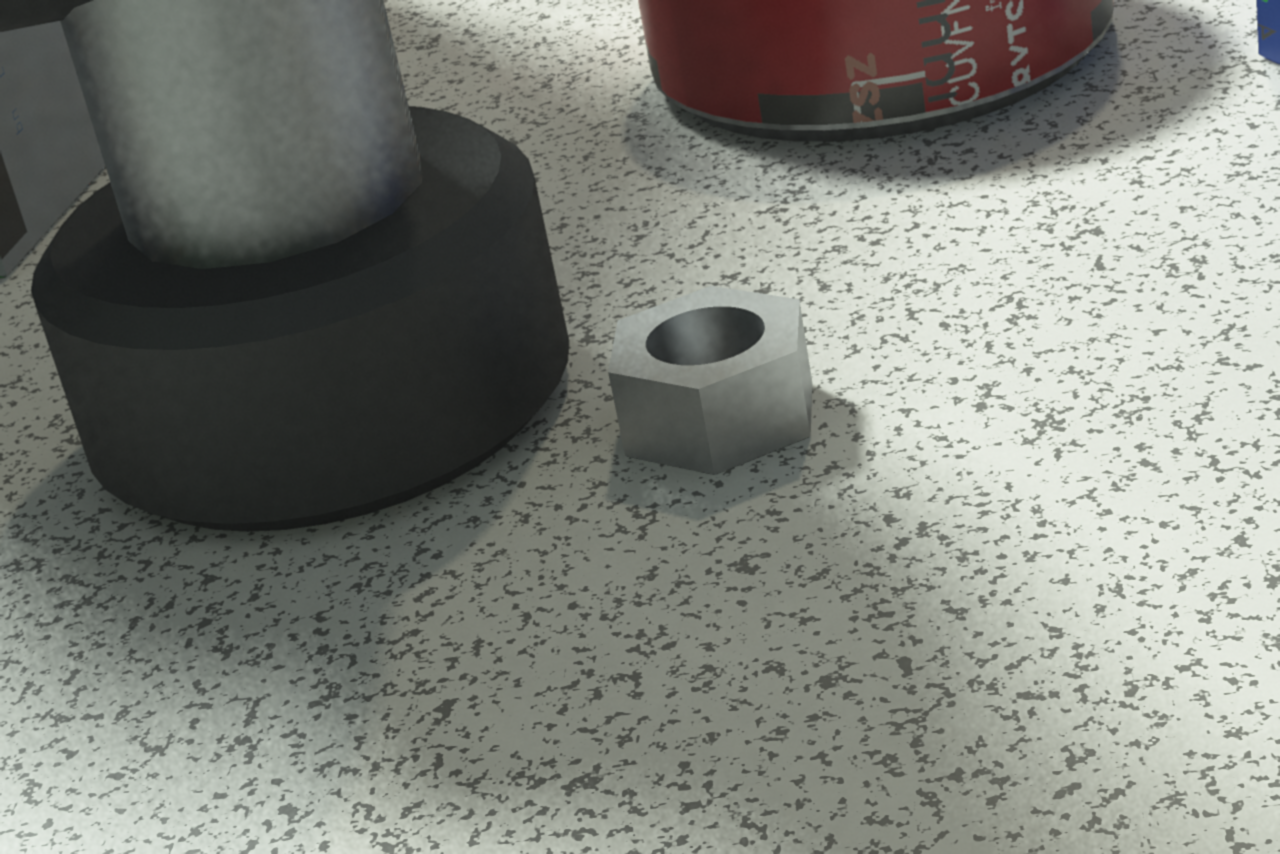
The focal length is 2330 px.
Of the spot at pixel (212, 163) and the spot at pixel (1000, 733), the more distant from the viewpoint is the spot at pixel (212, 163).
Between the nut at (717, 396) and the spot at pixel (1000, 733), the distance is 0.070 meters.
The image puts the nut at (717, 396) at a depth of 0.307 meters.
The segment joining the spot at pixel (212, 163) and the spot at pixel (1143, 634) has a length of 0.133 meters.
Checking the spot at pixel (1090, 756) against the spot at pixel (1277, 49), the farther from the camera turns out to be the spot at pixel (1277, 49).
